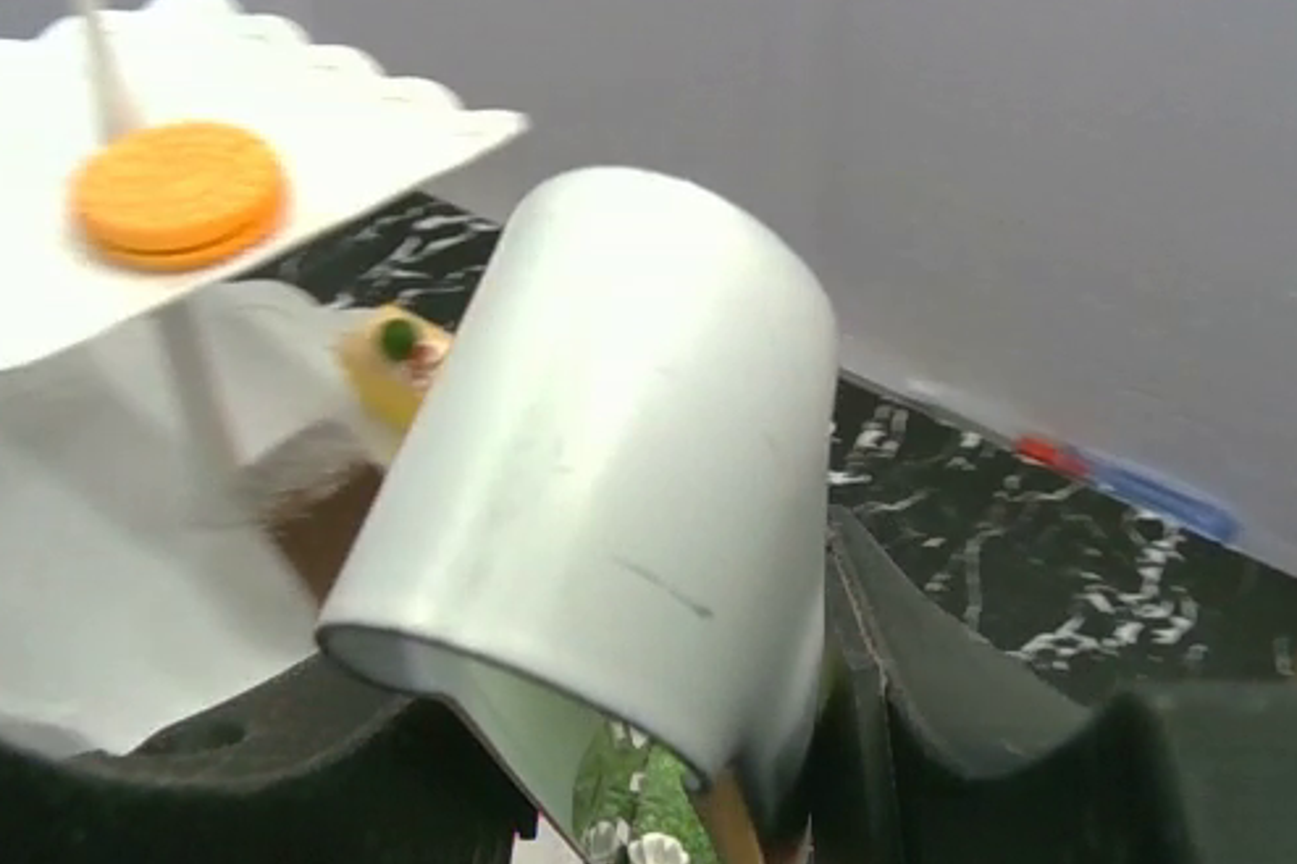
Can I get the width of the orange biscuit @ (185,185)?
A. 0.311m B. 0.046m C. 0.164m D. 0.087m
B. 0.046m
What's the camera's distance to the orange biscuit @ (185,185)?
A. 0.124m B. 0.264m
B. 0.264m
